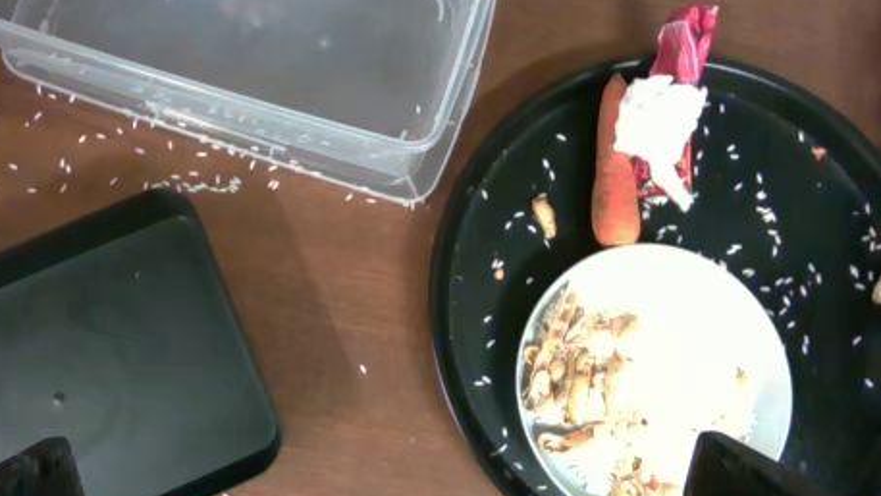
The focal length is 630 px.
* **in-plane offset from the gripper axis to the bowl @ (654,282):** right 0.183 m and down 0.138 m
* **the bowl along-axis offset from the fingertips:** 0.306 m
